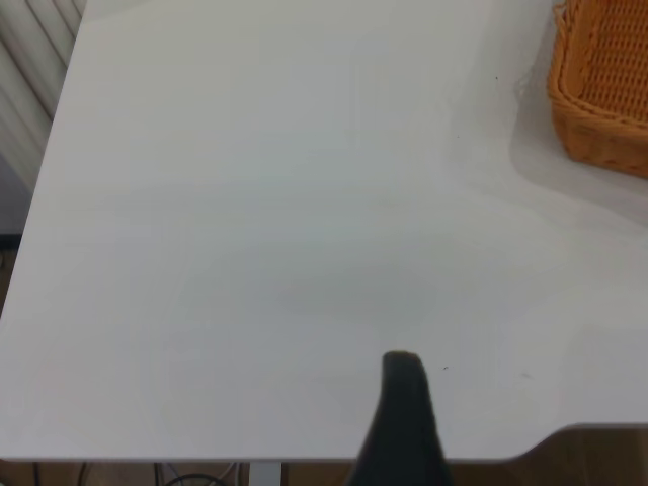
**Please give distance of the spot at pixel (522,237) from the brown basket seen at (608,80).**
7.5 inches

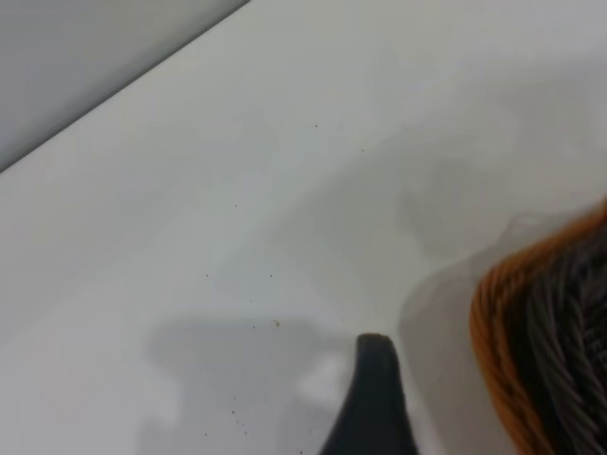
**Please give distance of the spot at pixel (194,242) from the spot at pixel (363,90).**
6.2 inches

